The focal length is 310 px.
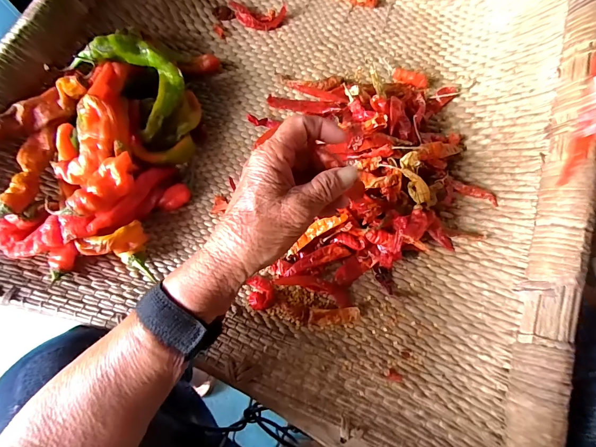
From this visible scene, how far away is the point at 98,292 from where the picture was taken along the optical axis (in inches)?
12.26

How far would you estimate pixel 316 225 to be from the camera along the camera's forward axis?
0.331m

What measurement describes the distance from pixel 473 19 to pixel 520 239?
13.17 inches

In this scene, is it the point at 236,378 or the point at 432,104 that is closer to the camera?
the point at 236,378

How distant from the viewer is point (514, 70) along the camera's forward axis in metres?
0.374

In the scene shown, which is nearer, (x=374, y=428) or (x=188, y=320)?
(x=188, y=320)

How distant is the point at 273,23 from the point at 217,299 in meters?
0.416

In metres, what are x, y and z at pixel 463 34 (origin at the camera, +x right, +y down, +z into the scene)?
(0.235, -0.268, 0.441)

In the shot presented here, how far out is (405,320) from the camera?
323 mm

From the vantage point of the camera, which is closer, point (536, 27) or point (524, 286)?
point (524, 286)

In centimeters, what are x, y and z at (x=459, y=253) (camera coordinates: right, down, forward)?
(17.4, 3.3, 33.6)

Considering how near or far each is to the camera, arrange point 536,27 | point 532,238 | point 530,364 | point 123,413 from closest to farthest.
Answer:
1. point 123,413
2. point 530,364
3. point 532,238
4. point 536,27

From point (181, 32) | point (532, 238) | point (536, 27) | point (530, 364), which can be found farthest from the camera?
point (181, 32)

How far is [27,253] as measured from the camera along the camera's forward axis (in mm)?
296

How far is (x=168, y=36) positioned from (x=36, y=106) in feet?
0.630

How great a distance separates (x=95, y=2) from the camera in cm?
36.0

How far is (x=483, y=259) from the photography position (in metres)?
0.322

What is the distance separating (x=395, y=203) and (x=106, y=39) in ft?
1.143

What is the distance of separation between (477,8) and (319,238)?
0.411 meters

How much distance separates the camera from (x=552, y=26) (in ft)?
1.165

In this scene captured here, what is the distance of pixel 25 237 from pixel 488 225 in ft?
1.536

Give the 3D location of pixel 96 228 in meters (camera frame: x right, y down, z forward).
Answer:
(-0.196, 0.005, 0.303)

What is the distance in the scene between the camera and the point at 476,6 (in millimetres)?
443
